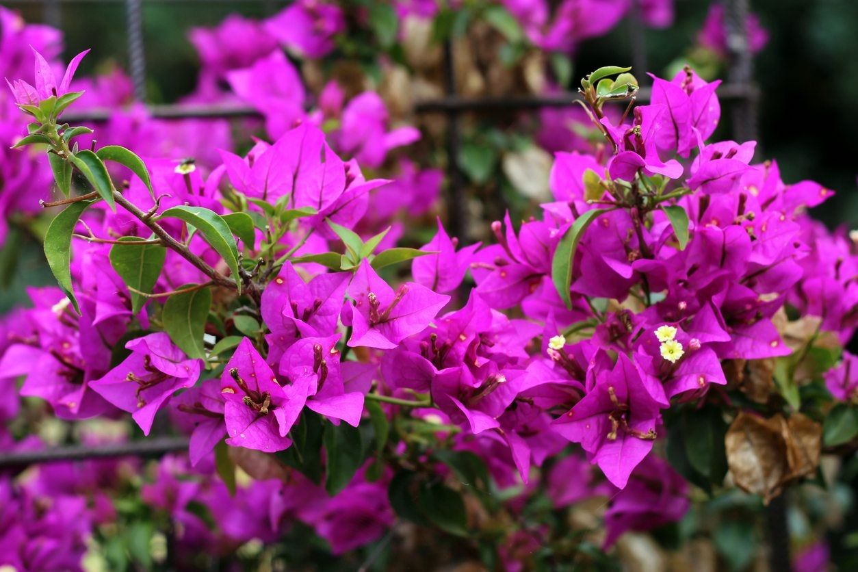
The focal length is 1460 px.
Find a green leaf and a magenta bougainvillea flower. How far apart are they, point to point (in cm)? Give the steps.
Green leaf: pixel (63, 246), depth ~ 48.7 cm
Magenta bougainvillea flower: pixel (616, 419), depth ~ 52.1 cm
Gap across the image ~ 19.8 cm
Depth gap = 52.1 - 48.7 = 3.4 cm
Distance = sqrt(gap across the image**2 + depth gap**2) = sqrt(19.8**2 + 3.4**2) = 20.1 cm
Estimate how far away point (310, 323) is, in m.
0.520
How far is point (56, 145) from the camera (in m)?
0.478
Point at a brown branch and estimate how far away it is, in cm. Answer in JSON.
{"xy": [174, 243], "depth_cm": 49.7}
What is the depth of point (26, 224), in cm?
75.6
